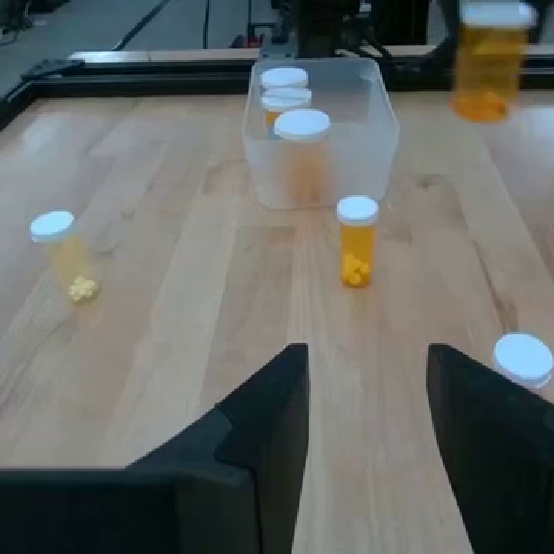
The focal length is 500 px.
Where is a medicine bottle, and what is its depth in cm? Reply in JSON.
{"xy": [357, 208], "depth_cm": 31.9}
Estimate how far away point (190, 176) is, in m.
0.473
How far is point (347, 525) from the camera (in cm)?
23.1
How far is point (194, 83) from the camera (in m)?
0.613
